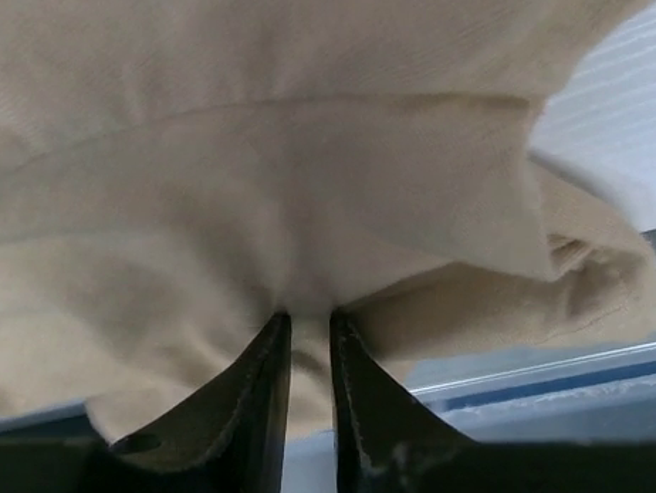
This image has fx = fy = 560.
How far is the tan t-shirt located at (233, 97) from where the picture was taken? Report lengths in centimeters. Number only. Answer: 9.1
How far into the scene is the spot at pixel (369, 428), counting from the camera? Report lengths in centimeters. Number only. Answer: 7.6
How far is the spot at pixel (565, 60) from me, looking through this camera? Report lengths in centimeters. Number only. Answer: 8.1
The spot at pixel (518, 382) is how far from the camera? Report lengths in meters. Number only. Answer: 0.181
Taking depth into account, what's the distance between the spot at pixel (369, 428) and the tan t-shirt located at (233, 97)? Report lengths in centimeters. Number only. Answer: 5.6
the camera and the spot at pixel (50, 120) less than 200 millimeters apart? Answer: Yes.
